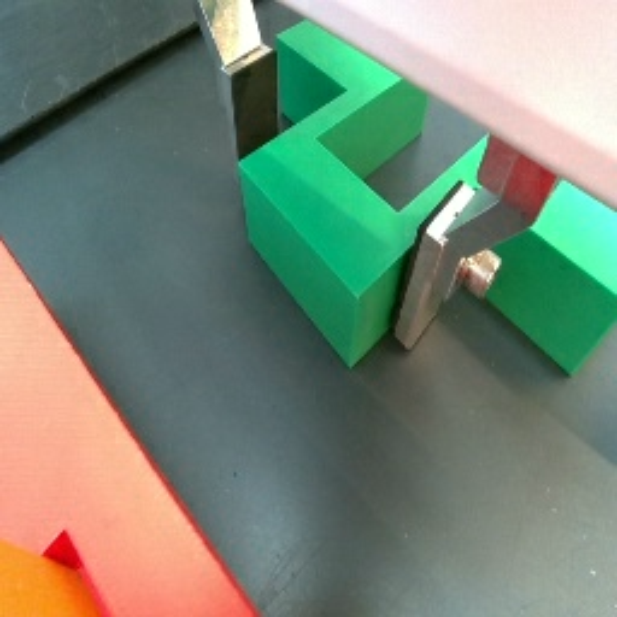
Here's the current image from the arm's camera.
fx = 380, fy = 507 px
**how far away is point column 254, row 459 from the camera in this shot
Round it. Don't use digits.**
twelve centimetres

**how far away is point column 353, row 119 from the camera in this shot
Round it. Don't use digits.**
fifteen centimetres

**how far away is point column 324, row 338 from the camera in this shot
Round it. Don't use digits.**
thirteen centimetres

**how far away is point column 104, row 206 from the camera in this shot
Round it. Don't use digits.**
seventeen centimetres

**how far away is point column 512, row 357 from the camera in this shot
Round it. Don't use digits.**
thirteen centimetres

